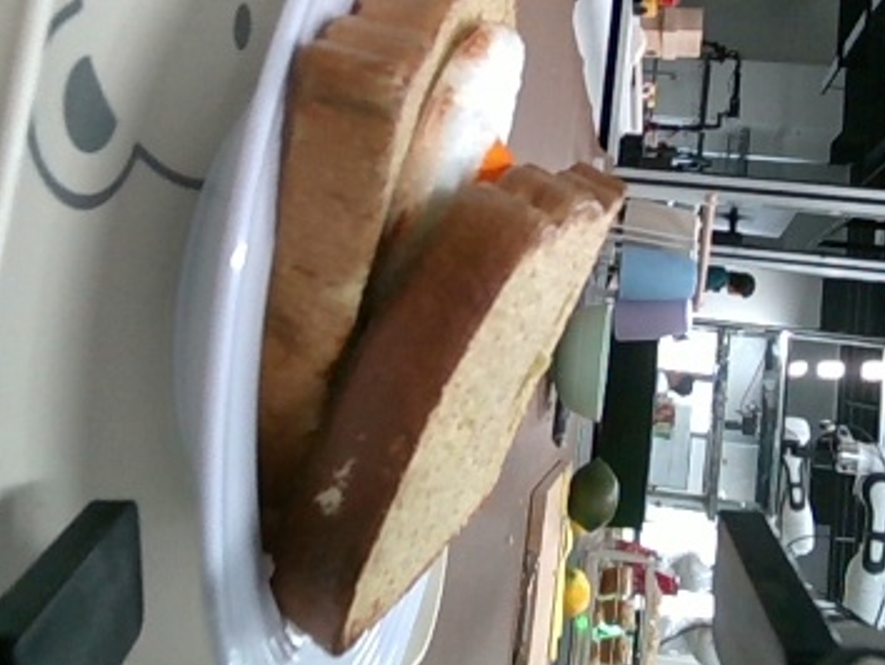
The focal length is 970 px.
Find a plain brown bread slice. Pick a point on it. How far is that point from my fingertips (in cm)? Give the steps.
Where the fingertips would meet: pixel (429, 557), depth ≈ 16.4 cm
Plain brown bread slice: pixel (451, 356), depth ≈ 18.1 cm
Forward = object depth − fingertip depth = 18.1 − 16.4 = 1.7 cm
Right of the fingertips ≈ 0.3 cm
Down from the fingertips ≈ -3.1 cm
Distance = √(forward² + right² + down²) = √(1.7² + 0.3² + (-3.1)²) = 3.5 cm
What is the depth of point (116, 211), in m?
0.18
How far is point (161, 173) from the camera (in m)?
0.19
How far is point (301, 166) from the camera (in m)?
0.17
